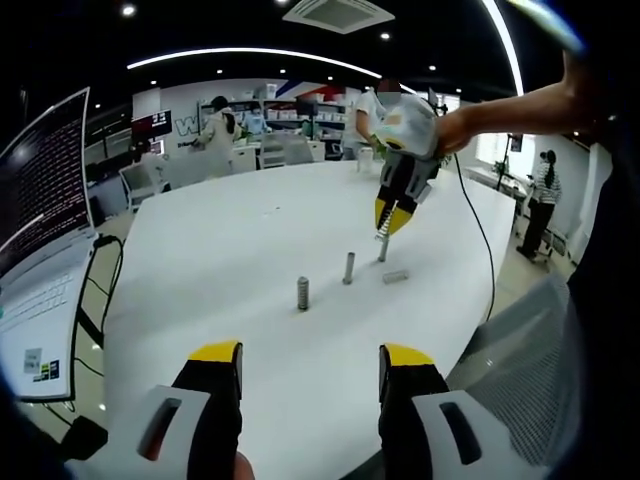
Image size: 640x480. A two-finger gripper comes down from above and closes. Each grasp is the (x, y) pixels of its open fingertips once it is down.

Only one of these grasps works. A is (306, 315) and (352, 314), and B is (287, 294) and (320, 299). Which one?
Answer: B

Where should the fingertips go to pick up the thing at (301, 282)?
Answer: [[289, 298], [317, 292]]

